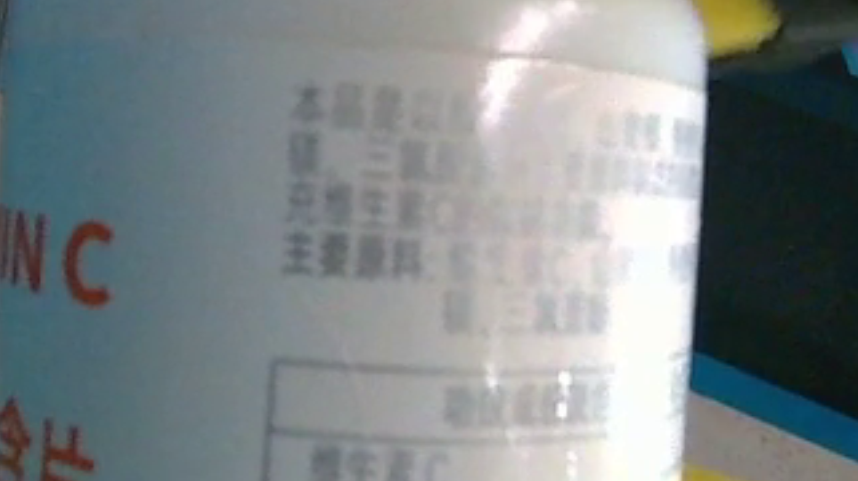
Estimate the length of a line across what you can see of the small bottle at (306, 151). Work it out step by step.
True size ≈ 4.1 cm
Endpoints: (7, 131), (697, 179)
Size in the image = √((697 − 7)² + (179 − 131)²) = 692 px
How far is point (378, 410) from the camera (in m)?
0.051
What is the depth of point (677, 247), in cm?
6.1
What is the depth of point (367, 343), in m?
0.051
